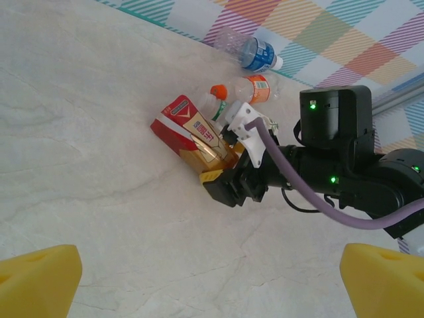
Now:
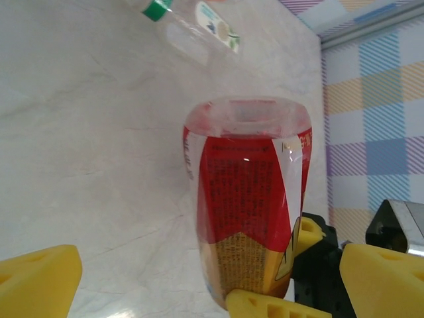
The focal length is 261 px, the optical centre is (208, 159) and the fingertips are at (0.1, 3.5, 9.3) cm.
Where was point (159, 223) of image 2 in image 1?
[228, 260]
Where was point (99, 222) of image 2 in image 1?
[187, 254]
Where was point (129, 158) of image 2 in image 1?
[206, 211]
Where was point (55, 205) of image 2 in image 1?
[162, 240]
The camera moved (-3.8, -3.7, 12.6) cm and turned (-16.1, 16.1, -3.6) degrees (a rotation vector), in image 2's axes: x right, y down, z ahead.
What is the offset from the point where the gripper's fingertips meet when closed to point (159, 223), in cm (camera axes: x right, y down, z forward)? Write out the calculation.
Same point in image 1: (228, 260)
Lens distortion: small
Without the rotation = (228, 260) rotated by (16.1, -16.1, 3.6) degrees = (151, 182)
Shift in y = 182 − 223 = -41 px
Pixels from centre = 182 − 159 = 23 px
Depth = (focal length × move down − pixels from centre × move ahead) ÷ shift = (261 × (-3.7) − 23 × 12.6) ÷ (-41) = (-965.7 − 289.8) ÷ (-41) = -1255.5 ÷ (-41) = 30.6 cm
Right of the camera = (x − centre x) × depth ÷ focal length = (159 − 208) × 30.6 ÷ 261 = -5.7 cm
Down from the camera = (y − centre y) × depth ÷ focal length = (223 − 159) × 30.6 ÷ 261 = 7.5 cm
Offset = (right, down, depth) − fingertips = (-5.7, 7.5, 30.6) − (0.1, 3.5, 9.3) = (-5.8, 4.0, 21.3) cm
Between the fingers? no
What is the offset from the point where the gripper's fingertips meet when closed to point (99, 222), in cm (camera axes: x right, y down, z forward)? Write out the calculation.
Same point in image 1: (187, 254)
Lens distortion: small
Without the rotation = (187, 254) rotated by (16.1, -16.1, 3.6) degrees = (109, 176)
Shift in y = 176 − 222 = -46 px
Pixels from centre = 176 − 159 = 17 px
Depth = (focal length × move down − pixels from centre × move ahead) ÷ shift = (261 × (-3.7) − 17 × 12.6) ÷ (-46) = (-965.7 − 214.2) ÷ (-46) = -1179.9 ÷ (-46) = 25.7 cm
Right of the camera = (x − centre x) × depth ÷ focal length = (99 − 208) × 25.7 ÷ 261 = -10.7 cm
Down from the camera = (y − centre y) × depth ÷ focal length = (222 − 159) × 25.7 ÷ 261 = 6.2 cm
Offset = (right, down, depth) − fingertips = (-10.7, 6.2, 25.7) − (0.1, 3.5, 9.3) = (-10.8, 2.7, 16.4) cm
Between the fingers? no
